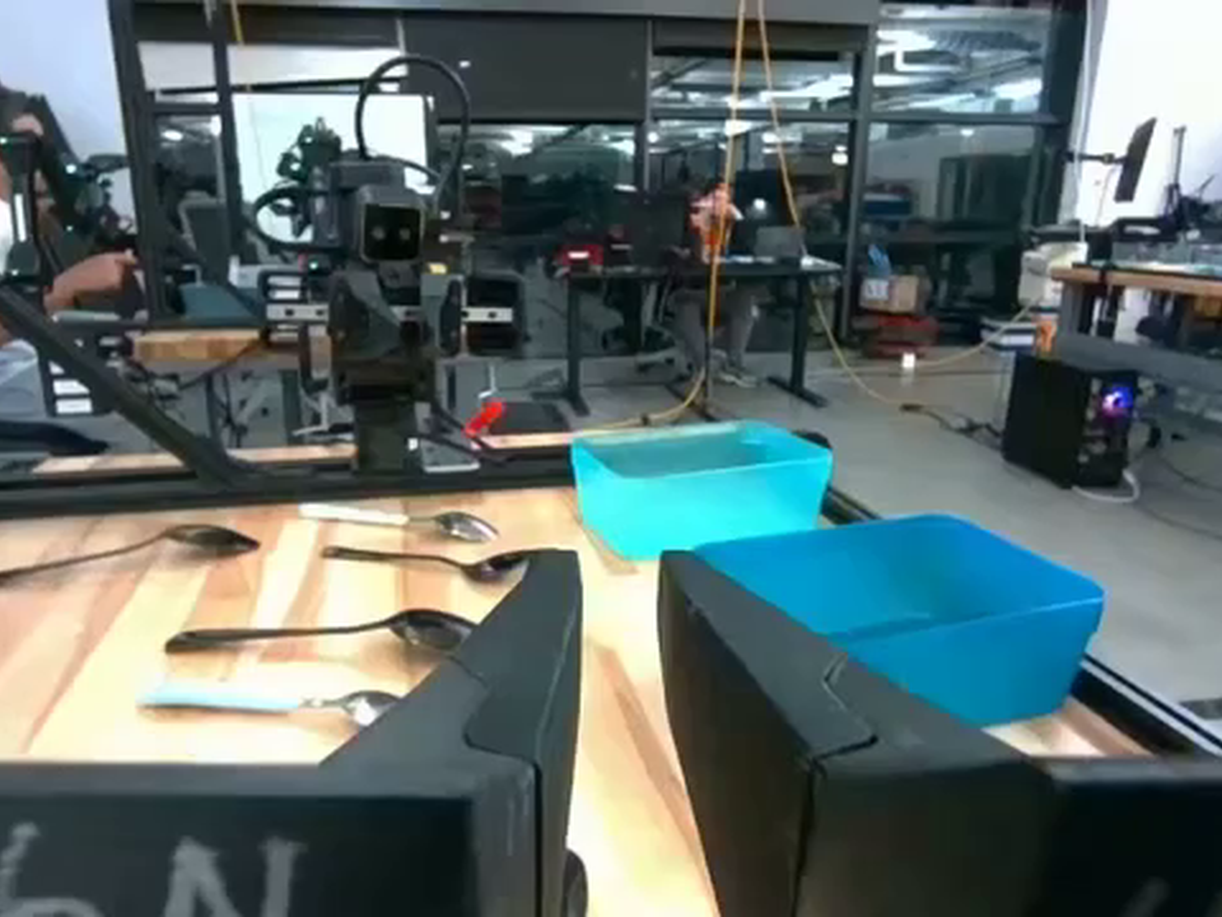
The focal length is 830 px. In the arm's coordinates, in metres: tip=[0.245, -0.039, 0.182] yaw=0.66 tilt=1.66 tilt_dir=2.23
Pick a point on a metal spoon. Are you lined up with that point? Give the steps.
Metal spoon: at (428, 627)
Where the gripper would land if it went straight down: below the picture
Gap right in the picture ≈ -0.082 m
Gap up in the picture ≈ 0.325 m
Picture right, in the arm's axes = (cos(yaw), sin(yaw)) = (cos(0.66), sin(0.66)) = (0.790, 0.613)
Picture up, in the arm's axes = (-sin(yaw), cos(yaw)) = (-0.613, 0.790)
Move = gap right × picture right + gap up × picture up = -0.082 × (0.790, 0.613) + 0.325 × (-0.613, 0.790) = (-0.264, 0.206) m
Target = tip + move = (0.245, -0.039) + (-0.264, 0.206) = (-0.019, 0.167) m
Distance to move = √((-0.264)² + 0.206²) = 0.335 m
Lined up (within 0.02 m)? 0.335 ≥ 0.02, so no
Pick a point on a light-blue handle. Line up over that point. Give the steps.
Light-blue handle: at (202, 696)
Where the gripper would land if it went straight down: below the picture
Gap right in the picture ≈ -0.186 m
Gap up in the picture ≈ 0.263 m
Picture right, in the arm's axes = (cos(yaw), sin(yaw)) = (cos(0.66), sin(0.66)) = (0.790, 0.613)
Picture up, in the arm's axes = (-sin(yaw), cos(yaw)) = (-0.613, 0.790)
Move = gap right × picture right + gap up × picture up = -0.186 × (0.790, 0.613) + 0.263 × (-0.613, 0.790) = (-0.308, 0.094) m
Target = tip + move = (0.245, -0.039) + (-0.308, 0.094) = (-0.063, 0.055) m
Distance to move = √((-0.308)² + 0.094²) = 0.322 m
Lined up before moving (within 0.02 m)? 0.322 ≥ 0.02, so no
